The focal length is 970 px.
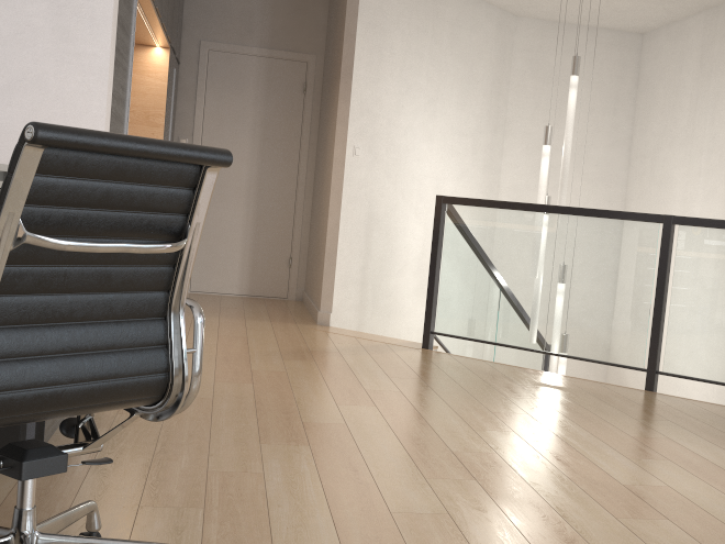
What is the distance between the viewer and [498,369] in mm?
5727

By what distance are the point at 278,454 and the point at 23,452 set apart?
5.03 feet

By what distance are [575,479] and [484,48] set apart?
556 centimetres

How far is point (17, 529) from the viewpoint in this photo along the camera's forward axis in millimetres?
2046

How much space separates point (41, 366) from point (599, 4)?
272 inches

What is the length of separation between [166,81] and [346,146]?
54.4 inches

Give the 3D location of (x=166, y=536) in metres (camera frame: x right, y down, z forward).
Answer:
(-0.51, 0.69, 2.58)

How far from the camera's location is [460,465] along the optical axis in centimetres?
350

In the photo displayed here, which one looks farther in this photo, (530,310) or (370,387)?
(530,310)

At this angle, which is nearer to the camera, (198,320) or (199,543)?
(198,320)

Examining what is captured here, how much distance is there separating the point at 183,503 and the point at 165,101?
477cm

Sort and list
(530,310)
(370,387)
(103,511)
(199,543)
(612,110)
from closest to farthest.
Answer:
(199,543)
(103,511)
(370,387)
(530,310)
(612,110)

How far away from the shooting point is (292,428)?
12.7ft

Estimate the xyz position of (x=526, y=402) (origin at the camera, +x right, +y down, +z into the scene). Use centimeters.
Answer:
(81, 65, 478)

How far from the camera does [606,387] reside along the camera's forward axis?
5.42 m

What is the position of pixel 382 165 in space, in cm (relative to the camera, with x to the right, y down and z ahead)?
(16, -80, 733)

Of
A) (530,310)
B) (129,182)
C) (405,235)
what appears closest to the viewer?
(129,182)

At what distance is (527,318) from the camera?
5899 millimetres

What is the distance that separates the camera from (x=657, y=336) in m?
5.38

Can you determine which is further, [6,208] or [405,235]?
[405,235]

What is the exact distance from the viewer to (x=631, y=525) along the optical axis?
2.94 metres

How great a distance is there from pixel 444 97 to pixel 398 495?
5.28 m

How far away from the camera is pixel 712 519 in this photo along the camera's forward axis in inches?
121
